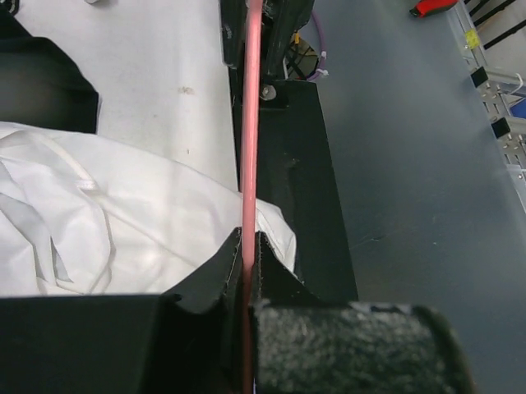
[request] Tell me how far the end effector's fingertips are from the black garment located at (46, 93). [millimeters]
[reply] 299 millimeters
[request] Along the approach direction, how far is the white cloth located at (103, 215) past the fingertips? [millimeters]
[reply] 94 millimeters
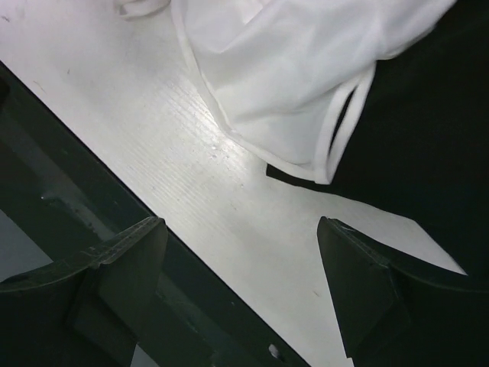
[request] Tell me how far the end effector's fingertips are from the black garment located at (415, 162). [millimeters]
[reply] 127 millimeters
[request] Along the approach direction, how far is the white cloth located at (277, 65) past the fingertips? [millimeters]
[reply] 115 millimeters
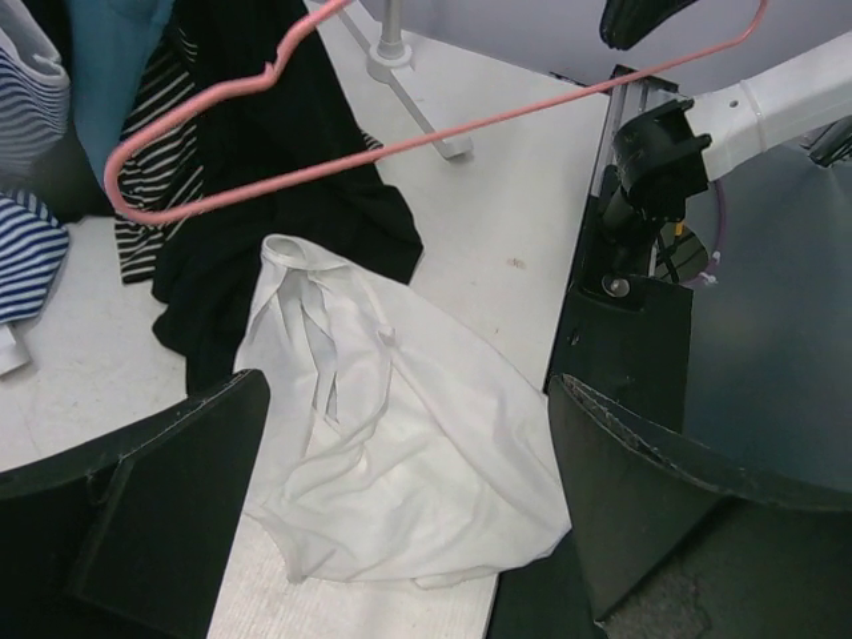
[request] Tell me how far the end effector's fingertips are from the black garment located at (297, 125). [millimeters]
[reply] 357 millimeters
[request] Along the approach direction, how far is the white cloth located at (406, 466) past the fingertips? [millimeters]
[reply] 102 millimeters
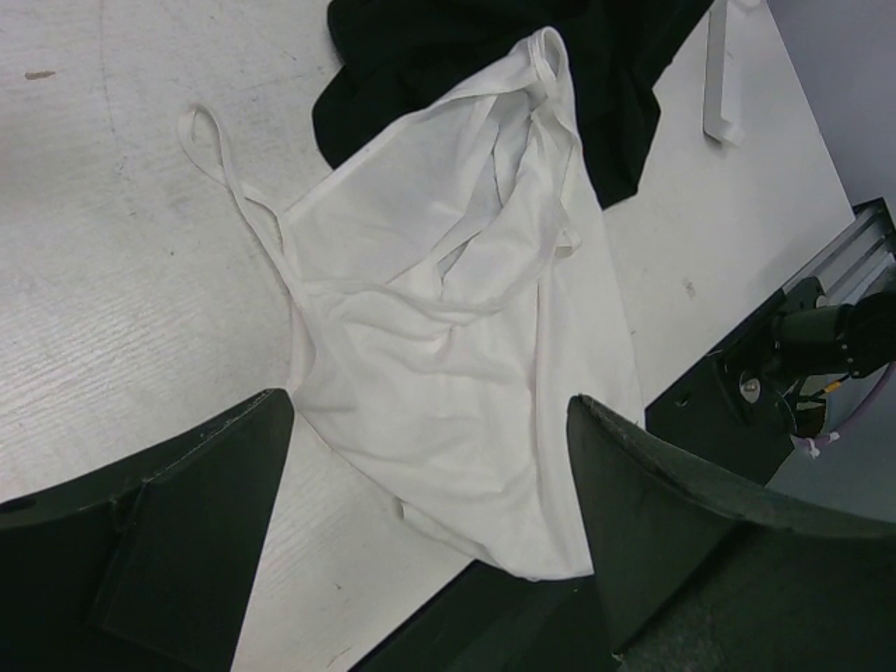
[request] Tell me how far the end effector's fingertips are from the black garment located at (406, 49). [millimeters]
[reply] 264 millimeters
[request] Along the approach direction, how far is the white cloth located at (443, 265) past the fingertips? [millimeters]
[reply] 184 millimeters
